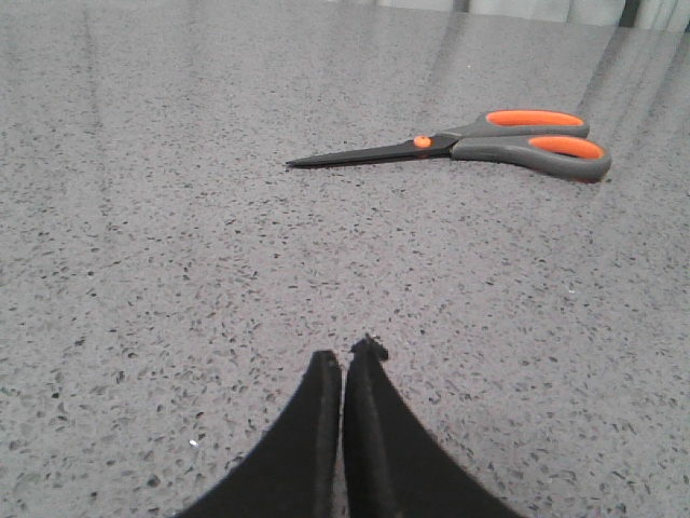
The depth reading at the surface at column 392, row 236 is 0.234m.
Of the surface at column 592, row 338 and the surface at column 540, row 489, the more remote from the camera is the surface at column 592, row 338.
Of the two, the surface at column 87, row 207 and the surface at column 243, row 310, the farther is the surface at column 87, row 207.
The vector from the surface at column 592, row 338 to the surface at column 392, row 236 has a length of 0.087m.
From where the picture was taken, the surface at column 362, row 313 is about 0.192m away.
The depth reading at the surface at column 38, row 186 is 0.230m.
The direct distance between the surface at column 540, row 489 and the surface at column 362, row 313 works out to 0.077m.
